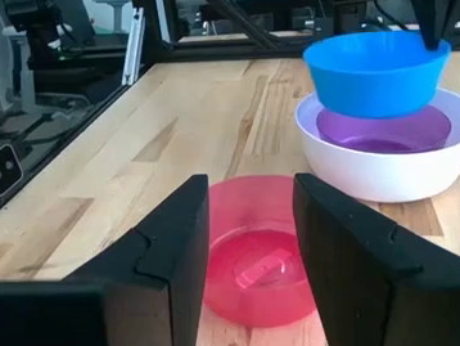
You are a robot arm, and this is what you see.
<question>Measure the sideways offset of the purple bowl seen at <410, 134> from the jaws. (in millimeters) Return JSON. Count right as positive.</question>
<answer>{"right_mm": 189}</answer>
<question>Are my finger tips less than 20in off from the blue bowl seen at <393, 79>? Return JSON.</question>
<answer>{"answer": true}</answer>
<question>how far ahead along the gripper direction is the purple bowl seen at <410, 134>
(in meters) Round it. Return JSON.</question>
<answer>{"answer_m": 0.30}</answer>
